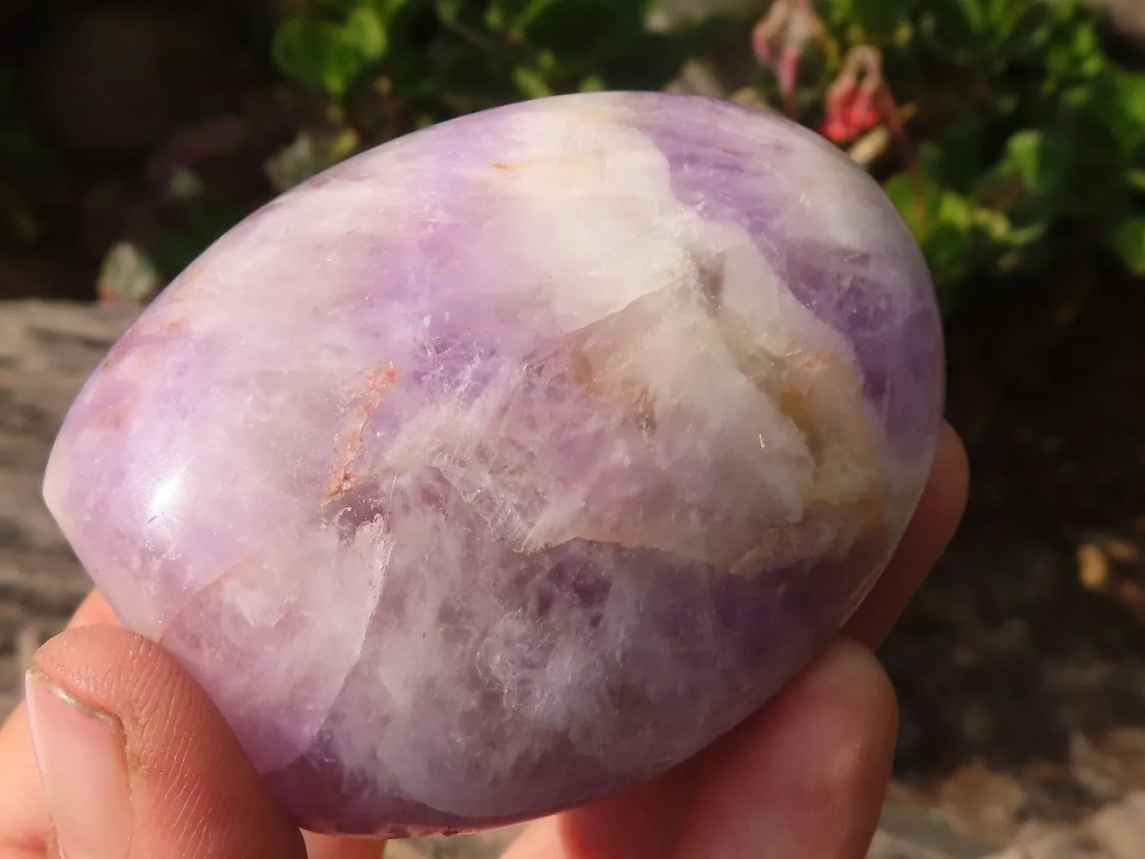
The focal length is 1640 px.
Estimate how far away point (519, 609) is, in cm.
14.7
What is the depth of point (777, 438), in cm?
15.2
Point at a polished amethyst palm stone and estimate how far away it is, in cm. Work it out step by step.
Pixel: (513, 451)
Edges: (122, 616), (925, 279)
Size in the image = √((925 − 122)² + (616 − 279)²) = 871 px
True size ≈ 8.0 cm
Distance from the camera = focal length × true size ÷ size in the image = 1640 × 8.0 ÷ 871 = 15.1 cm
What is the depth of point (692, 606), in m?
0.150
